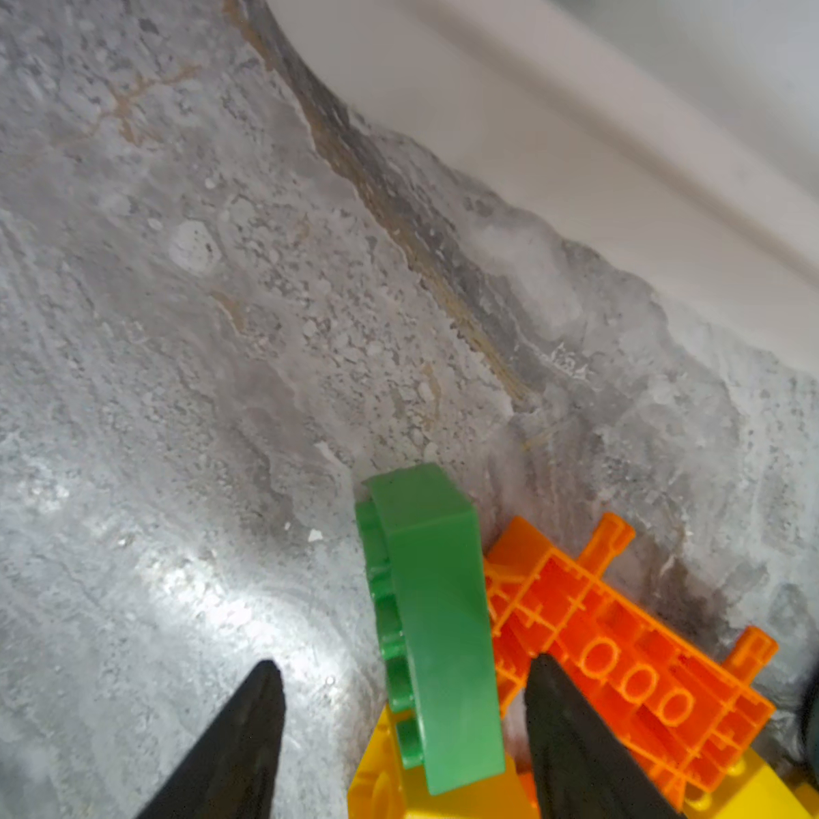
What 3D move, in the hand's own frame, puts the fingertips on the orange lego at (682, 709)? Roughly is fine. Answer in a sentence.
=> The arm brings its fingertips to the orange lego at (682, 709) by translating the gripper 81mm right, 38mm down and 20mm forward.
how far left right up down to get on the green lego at (418, 524)
Roughly is fine. Answer in a sentence.
=> Lining up the fingers on the green lego at (418, 524) means moving them 4mm right and 28mm up.
Teleop check — nudging the hand 30mm forward, would it still be short of the green lego at (418, 524)?
=> no
